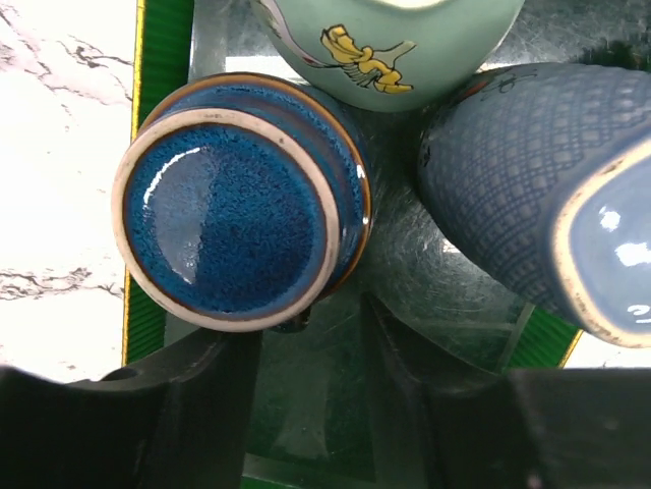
Centering the tool tip on the pale green mug at (382,55) calls for a sideways translation of 0.8 inches right.
Along where the gripper points, the separation between its tips and the pale green mug at (382,55) is 0.9 inches.
From the fingertips, the distance to the blue mug at (242,191) comes to 3.0 inches.
